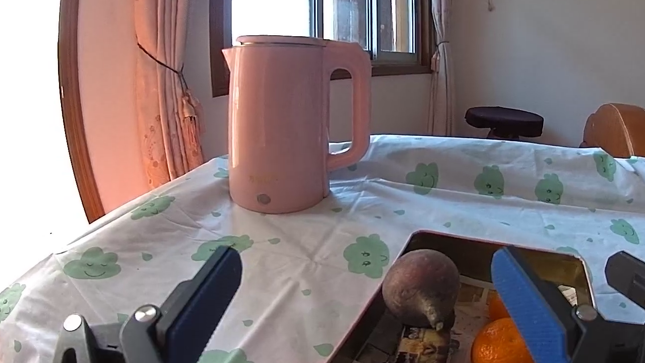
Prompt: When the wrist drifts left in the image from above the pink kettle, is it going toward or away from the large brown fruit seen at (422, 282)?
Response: Away from

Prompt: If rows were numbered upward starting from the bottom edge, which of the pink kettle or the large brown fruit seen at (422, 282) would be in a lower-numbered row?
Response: The large brown fruit

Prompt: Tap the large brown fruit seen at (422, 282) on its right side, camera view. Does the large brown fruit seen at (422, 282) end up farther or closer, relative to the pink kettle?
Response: Closer

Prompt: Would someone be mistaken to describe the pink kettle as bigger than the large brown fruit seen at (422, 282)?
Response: No

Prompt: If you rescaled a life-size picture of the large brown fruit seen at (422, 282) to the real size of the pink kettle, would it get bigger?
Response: Yes

